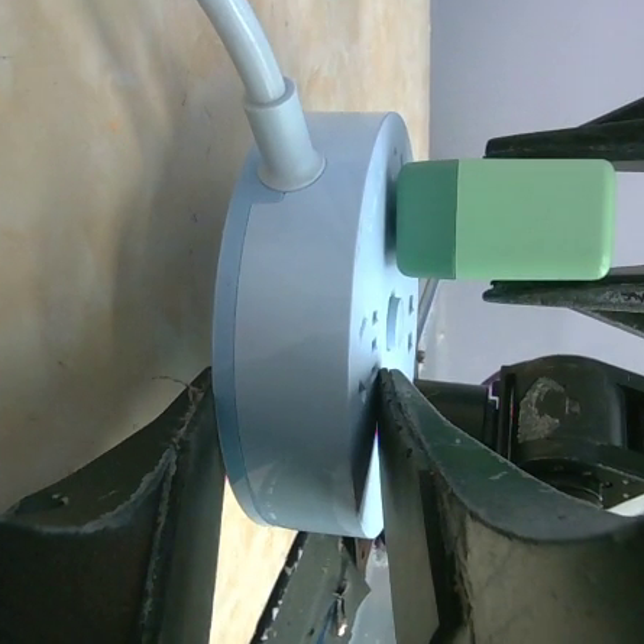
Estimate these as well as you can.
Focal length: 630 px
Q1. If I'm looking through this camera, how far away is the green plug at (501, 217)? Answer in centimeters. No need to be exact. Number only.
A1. 13

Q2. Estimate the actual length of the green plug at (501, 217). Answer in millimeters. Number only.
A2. 45

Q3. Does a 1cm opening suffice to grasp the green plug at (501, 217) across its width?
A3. nope

